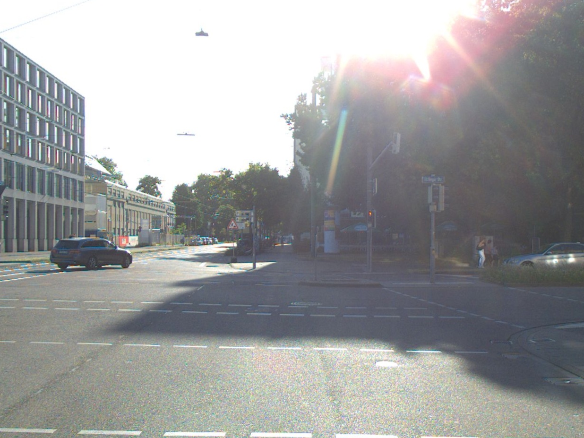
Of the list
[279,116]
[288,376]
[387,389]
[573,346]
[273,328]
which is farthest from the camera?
[279,116]

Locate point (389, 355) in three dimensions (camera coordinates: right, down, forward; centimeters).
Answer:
(137, 184, 1069)

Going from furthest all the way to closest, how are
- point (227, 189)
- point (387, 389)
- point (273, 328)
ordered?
point (227, 189) > point (273, 328) > point (387, 389)

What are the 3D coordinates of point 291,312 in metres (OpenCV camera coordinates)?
(-0.01, 1.96, 16.89)

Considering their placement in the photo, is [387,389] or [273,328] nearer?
[387,389]

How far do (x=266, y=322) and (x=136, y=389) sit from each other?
21.9ft

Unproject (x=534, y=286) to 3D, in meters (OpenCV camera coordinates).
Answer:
(7.55, 2.01, 23.54)

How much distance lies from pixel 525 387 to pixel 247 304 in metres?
10.7

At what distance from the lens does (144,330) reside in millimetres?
13085

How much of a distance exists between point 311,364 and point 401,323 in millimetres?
5430

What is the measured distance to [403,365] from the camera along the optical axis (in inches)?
387

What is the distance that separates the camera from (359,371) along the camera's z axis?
372 inches

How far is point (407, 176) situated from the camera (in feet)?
145

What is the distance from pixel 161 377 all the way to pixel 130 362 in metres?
1.11

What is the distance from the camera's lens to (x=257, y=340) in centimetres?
1201

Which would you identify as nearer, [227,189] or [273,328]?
[273,328]

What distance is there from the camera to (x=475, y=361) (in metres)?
10.3

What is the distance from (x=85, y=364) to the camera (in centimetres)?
955

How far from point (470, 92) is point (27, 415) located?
134 ft

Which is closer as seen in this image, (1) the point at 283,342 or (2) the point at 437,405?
(2) the point at 437,405

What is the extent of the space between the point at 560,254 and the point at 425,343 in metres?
22.6

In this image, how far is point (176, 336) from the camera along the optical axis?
12474 millimetres

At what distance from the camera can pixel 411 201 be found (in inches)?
1761
